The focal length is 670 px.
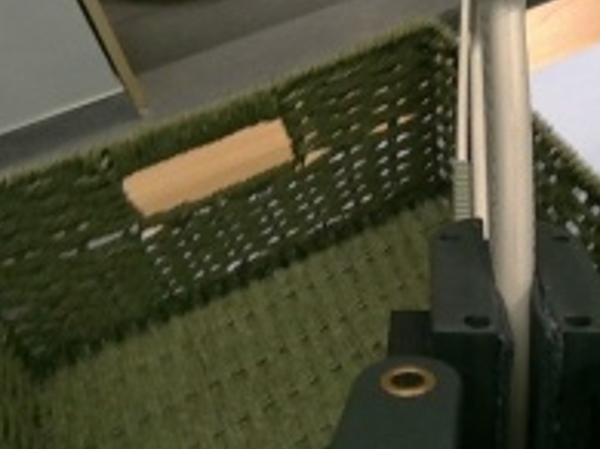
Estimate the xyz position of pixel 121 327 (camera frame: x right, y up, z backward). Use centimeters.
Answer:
(-9.4, -5.7, -38.9)

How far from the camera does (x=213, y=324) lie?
14.94 inches

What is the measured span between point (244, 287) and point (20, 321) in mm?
111

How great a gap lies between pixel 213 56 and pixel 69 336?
4.461 ft

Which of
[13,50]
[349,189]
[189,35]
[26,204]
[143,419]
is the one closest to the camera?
[26,204]

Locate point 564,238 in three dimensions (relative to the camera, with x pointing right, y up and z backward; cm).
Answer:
(4.2, -0.2, -10.0)

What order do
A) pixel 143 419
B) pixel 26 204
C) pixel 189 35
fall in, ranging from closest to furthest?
pixel 26 204, pixel 143 419, pixel 189 35

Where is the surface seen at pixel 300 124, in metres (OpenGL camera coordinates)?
(0.002, 0.050, -0.344)

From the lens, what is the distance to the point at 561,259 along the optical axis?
91 millimetres

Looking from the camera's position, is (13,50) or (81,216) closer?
(81,216)

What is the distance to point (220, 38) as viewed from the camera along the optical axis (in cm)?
170.8

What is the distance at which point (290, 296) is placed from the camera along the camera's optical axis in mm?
382

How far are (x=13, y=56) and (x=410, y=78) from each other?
3.895 feet

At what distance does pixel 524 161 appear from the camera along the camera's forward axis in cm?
8.3

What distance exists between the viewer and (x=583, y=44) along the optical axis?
526 millimetres

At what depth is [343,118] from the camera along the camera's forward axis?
35.3 cm

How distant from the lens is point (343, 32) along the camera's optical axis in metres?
1.640

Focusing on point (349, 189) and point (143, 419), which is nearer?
point (143, 419)

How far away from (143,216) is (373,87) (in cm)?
13.2

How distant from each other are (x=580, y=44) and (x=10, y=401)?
1.547 feet

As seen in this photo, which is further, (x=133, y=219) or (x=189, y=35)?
(x=189, y=35)

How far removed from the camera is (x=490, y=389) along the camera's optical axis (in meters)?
0.077

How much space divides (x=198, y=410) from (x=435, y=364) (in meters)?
0.293
